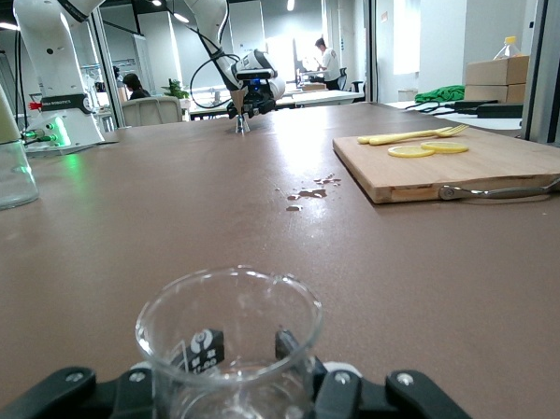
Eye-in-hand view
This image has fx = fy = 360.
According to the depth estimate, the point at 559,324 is 16.7 cm from the camera.
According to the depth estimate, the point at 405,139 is 54.8 cm from the camera.
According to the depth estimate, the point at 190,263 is 26.5 cm from the camera.
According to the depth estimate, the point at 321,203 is 36.5 cm from the camera.
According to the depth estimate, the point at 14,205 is 47.7 cm from the camera.
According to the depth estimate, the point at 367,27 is 150.0 cm from the camera.
